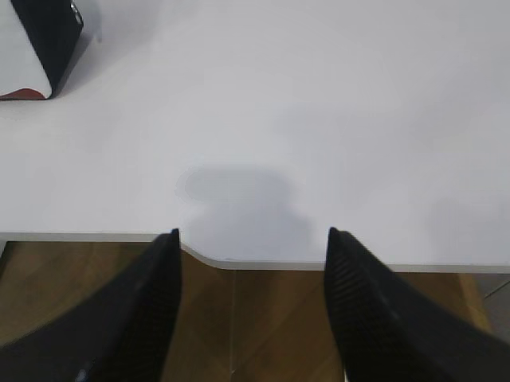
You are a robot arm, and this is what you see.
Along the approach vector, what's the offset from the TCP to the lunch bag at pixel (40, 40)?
Around 32.1 centimeters forward.
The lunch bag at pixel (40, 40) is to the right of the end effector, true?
Nope.
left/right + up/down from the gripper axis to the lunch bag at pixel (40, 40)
It's 20.6 centimeters left and 3.4 centimeters up.
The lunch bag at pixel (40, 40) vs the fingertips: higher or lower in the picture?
In the picture, the lunch bag at pixel (40, 40) appears higher than the fingertips.
